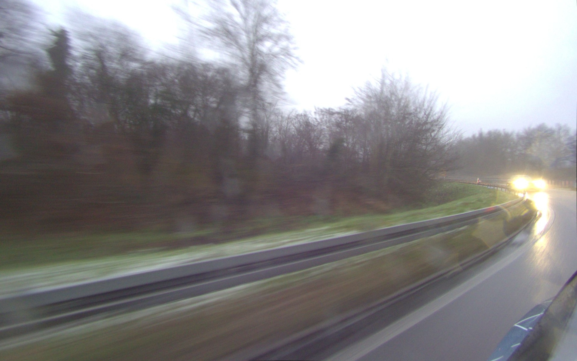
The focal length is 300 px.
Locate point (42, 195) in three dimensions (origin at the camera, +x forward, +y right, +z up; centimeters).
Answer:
(817, -664, -48)

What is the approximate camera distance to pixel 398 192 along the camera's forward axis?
76.3 ft

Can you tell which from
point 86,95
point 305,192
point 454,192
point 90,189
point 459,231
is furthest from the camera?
point 454,192

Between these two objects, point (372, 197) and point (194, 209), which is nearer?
point (194, 209)

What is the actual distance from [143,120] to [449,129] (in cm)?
2668

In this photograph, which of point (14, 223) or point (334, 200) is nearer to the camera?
point (14, 223)

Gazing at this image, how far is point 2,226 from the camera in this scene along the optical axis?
7.71 metres

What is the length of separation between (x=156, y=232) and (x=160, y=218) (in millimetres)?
1059

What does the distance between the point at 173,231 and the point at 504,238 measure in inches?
370

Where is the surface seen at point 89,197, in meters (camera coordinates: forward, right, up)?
(8.89, -5.81, -0.59)

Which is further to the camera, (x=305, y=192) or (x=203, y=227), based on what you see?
(x=305, y=192)

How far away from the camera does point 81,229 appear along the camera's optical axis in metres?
8.38

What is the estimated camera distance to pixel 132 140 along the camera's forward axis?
49.1 feet

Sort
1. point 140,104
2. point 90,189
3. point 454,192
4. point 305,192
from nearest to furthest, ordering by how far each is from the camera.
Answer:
point 90,189 < point 305,192 < point 140,104 < point 454,192

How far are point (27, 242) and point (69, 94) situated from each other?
5.62 meters

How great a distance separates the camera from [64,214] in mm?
8674

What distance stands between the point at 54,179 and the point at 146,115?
29.7 ft

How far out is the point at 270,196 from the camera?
13771 mm

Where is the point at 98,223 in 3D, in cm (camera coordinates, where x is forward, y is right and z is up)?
(876, -547, -130)

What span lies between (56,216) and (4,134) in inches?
148

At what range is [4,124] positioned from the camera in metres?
10.1

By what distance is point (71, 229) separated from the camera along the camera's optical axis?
8.17m

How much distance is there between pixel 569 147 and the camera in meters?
72.3
